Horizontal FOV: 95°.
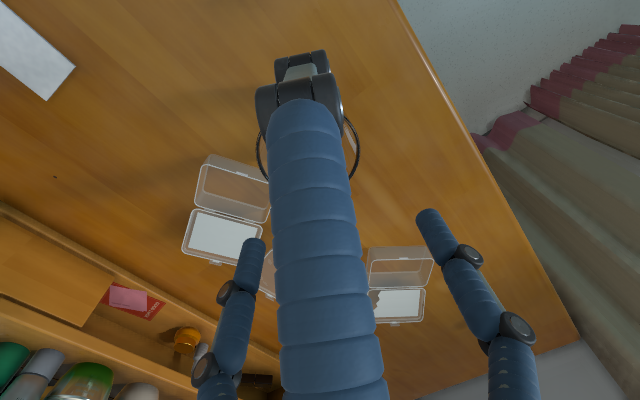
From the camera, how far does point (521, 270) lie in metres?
0.449

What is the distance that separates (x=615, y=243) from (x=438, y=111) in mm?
594

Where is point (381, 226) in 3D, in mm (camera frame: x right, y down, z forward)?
(81, 35, 388)

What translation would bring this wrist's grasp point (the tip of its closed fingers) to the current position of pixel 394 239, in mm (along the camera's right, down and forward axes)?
(95, 58, 226)

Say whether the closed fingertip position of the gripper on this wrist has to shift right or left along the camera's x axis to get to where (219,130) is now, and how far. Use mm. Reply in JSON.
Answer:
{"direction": "left", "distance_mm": 110}

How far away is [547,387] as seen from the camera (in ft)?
1.882

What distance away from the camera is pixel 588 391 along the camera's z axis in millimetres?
535

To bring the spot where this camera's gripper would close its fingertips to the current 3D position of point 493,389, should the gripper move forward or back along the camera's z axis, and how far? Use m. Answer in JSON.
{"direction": "back", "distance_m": 0.071}

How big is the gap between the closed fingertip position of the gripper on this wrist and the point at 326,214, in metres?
0.127

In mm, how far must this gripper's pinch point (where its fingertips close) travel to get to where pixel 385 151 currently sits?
172

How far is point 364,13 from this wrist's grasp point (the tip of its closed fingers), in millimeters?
176

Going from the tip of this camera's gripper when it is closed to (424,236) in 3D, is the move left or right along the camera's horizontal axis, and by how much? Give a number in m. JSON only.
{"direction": "right", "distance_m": 0.057}

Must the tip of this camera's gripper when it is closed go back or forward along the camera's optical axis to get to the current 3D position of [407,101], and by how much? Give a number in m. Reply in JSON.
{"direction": "forward", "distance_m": 0.121}

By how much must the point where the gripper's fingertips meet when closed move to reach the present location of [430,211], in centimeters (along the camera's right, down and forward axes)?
(6.2, 1.2, 0.9)

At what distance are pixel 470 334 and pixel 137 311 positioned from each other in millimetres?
564

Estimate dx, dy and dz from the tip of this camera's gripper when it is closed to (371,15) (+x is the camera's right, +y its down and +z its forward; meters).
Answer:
(0.038, -0.154, 0.079)

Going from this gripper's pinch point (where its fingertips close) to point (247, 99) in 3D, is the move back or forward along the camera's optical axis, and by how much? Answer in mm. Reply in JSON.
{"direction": "forward", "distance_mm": 114}

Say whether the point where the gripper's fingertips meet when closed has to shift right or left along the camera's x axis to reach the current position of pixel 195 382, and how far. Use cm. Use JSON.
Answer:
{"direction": "left", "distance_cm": 6.1}

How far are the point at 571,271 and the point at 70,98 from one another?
2.866ft

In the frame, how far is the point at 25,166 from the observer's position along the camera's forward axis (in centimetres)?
32.0
